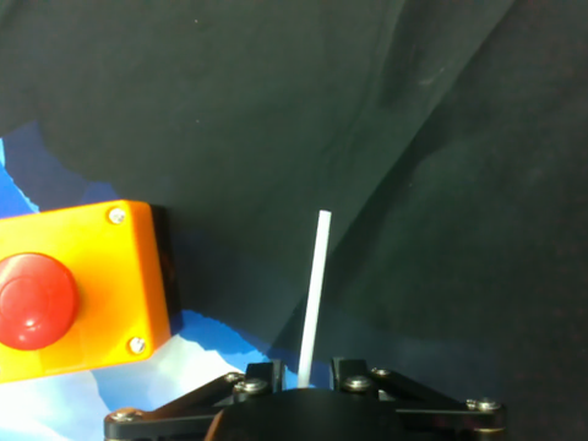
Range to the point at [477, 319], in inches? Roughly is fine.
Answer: 12
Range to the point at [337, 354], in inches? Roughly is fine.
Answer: 12
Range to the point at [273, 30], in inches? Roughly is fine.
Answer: 12
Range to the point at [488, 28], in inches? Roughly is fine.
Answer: 12
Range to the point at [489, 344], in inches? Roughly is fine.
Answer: 12
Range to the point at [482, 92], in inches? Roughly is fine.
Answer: 12
